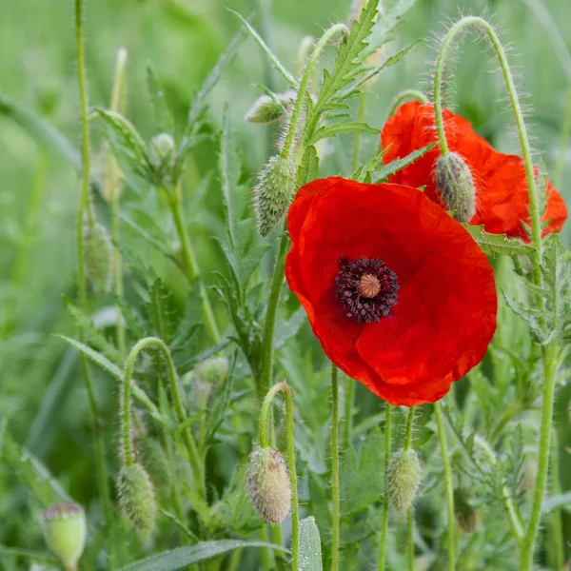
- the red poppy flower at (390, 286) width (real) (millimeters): 69
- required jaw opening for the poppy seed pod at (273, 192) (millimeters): 10
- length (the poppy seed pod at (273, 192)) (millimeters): 22
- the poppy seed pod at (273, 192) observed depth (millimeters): 368
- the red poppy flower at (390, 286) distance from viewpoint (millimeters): 418
